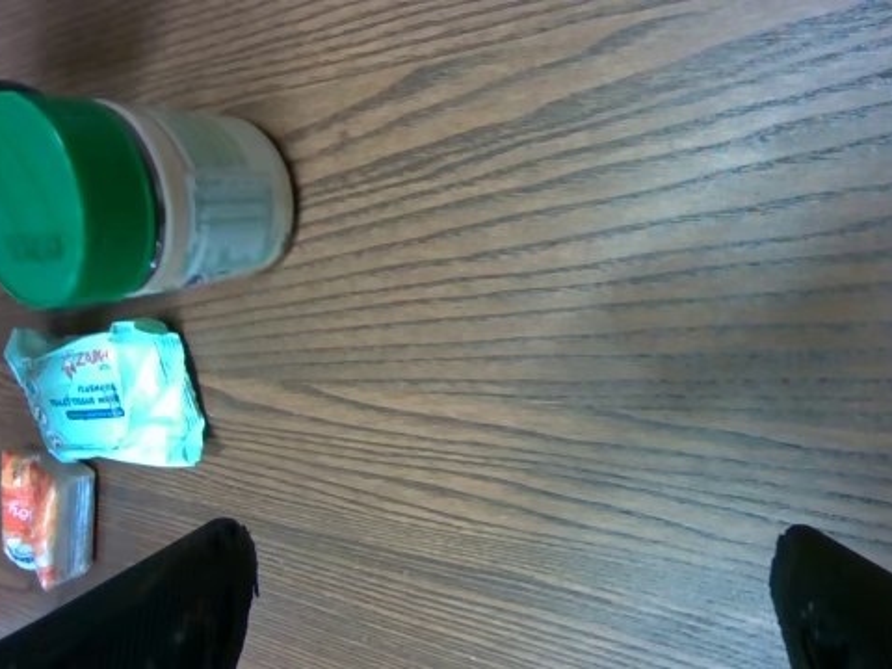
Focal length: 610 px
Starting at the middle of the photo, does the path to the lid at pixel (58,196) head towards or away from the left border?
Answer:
towards
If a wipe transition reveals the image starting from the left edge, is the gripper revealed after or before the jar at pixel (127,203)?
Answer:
after
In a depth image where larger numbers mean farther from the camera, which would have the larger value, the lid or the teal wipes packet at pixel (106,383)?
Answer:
the teal wipes packet
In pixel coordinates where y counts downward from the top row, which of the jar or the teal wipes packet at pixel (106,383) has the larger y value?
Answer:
the teal wipes packet
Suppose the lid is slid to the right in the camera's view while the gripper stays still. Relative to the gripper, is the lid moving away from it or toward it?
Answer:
toward it
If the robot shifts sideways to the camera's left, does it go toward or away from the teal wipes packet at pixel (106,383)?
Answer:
toward
